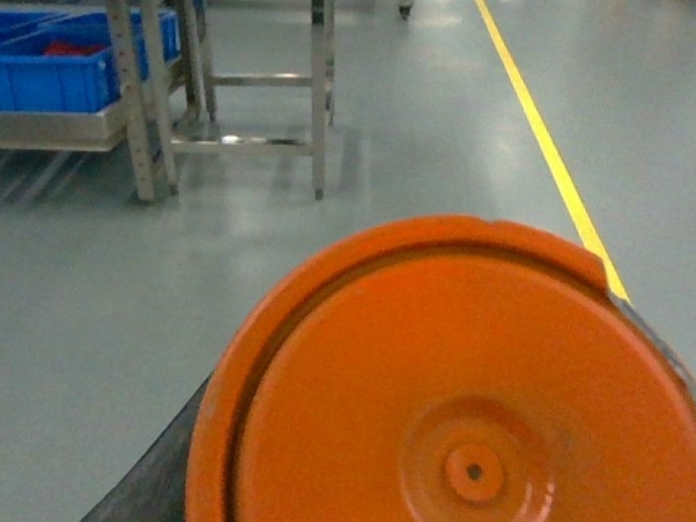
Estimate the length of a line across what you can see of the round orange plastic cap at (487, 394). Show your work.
True size ~ 5.1 cm
Edge pixels: (207, 394), (688, 394)
Size in the image = 688 - 207 = 481 px
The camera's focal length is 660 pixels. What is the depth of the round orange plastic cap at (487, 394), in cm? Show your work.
Depth = focal length * true size / size in the image = 660 * 5.1 / 481 = 7.0 cm
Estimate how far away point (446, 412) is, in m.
0.071
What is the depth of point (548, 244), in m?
0.071
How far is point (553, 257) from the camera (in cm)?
7.0
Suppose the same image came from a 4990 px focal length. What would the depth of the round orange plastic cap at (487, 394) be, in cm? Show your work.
Depth = focal length * true size / size in the image = 4990 * 5.1 / 481 = 52.9 cm
